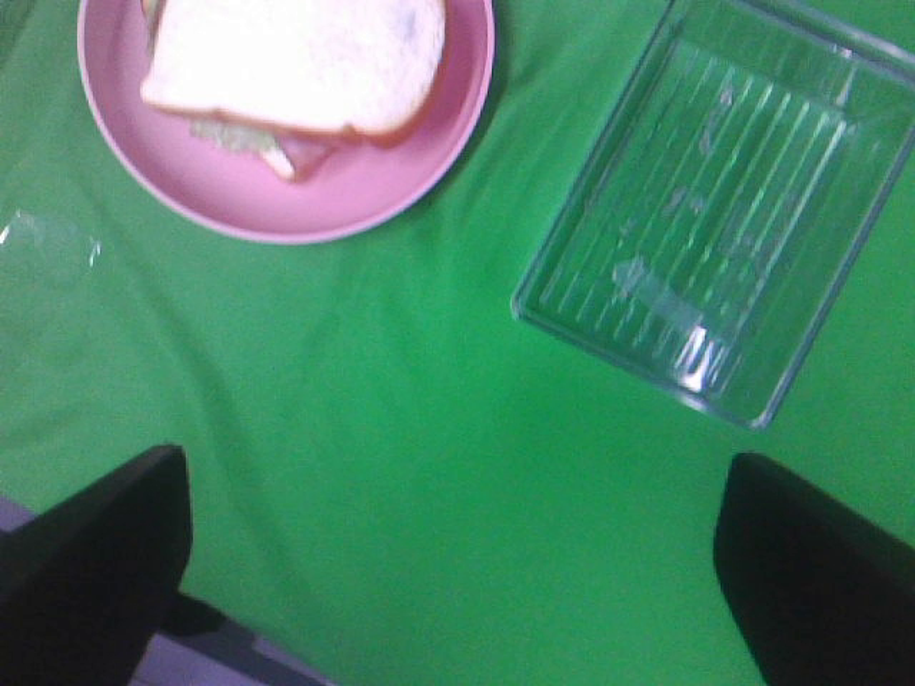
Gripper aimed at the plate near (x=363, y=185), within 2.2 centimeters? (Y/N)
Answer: N
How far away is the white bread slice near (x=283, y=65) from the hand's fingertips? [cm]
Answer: 28.2 centimeters
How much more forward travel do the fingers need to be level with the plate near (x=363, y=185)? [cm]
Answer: 28.0 centimeters
